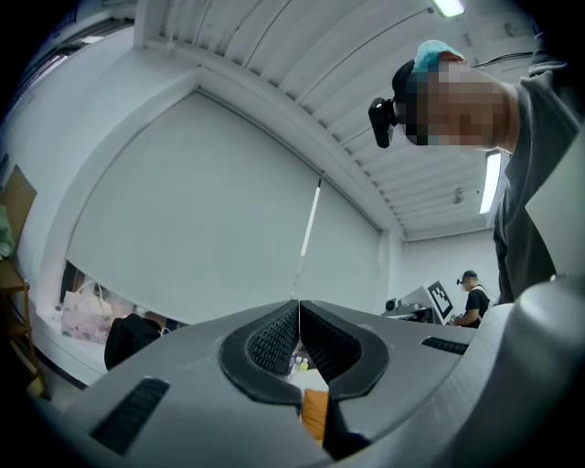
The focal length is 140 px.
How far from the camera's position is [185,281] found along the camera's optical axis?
27.47 inches

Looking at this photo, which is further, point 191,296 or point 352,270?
point 352,270

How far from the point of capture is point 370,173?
67.13 inches

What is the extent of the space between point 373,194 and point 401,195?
53.0cm

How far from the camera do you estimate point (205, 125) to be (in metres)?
0.87

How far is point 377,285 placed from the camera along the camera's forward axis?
6.645 feet

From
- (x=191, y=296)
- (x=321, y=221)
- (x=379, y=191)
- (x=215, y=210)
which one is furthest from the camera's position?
(x=379, y=191)

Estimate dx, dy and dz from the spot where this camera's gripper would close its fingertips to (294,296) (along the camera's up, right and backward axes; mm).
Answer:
(-505, -13, -1032)

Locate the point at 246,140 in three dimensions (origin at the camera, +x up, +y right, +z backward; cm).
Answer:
(84.4, -44.7, -108.9)

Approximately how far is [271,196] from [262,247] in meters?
0.44

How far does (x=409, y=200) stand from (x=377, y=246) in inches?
37.19

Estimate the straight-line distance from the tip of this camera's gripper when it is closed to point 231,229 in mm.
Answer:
946

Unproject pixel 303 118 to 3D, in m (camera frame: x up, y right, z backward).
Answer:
(1.170, 0.088, -1.178)

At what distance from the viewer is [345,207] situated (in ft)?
5.84

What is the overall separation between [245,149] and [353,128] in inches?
45.90

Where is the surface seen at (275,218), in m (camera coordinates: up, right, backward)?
(0.124, -0.167, -1.160)

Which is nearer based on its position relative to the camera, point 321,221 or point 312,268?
point 312,268

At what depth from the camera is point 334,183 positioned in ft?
5.59

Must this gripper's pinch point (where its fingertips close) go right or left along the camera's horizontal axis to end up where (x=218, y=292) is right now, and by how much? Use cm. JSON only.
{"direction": "left", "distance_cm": 52.0}

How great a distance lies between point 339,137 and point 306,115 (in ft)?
1.51

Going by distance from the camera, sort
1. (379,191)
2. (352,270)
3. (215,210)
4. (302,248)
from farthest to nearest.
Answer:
(379,191)
(352,270)
(302,248)
(215,210)

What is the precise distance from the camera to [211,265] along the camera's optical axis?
2.674 ft

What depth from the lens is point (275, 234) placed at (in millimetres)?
1136

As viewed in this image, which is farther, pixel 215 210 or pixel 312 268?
pixel 312 268

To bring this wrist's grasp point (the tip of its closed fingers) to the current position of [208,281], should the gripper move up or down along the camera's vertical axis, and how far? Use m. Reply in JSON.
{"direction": "down", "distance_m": 0.261}

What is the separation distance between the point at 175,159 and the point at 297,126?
3.707 feet

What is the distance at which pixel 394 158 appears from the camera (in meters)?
1.38
